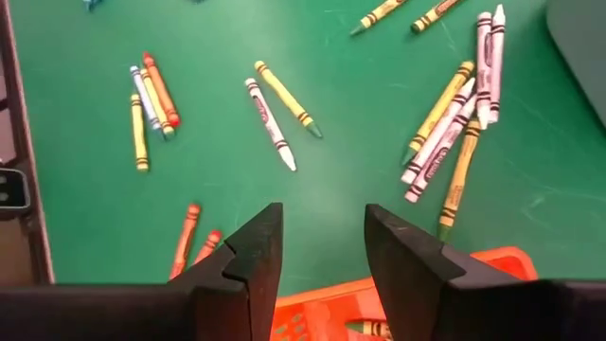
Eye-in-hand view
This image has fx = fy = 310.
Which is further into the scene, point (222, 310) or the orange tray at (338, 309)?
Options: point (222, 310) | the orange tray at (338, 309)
the orange tray at (338, 309)
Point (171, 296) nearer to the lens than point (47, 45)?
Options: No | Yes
Yes
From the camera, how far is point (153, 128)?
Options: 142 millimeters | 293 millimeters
293 millimeters
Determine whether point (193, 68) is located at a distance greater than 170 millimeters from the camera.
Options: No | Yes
Yes
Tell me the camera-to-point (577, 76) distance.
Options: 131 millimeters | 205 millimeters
205 millimeters
